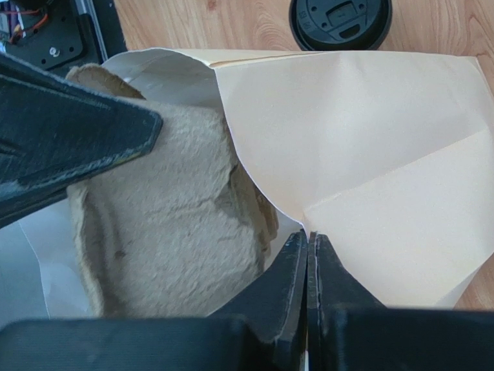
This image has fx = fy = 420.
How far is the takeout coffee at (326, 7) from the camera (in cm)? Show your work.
Actual span ≈ 8.6 cm
Edges: (290, 7), (391, 7)
Span in pixels = 391 − 290 = 101 px
Distance from the camera = focal length × actual span ÷ span in pixels = 420 × 8.6 ÷ 101 = 35.8 cm
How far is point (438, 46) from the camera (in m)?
0.43
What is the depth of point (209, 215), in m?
0.15
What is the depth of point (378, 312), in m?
0.03
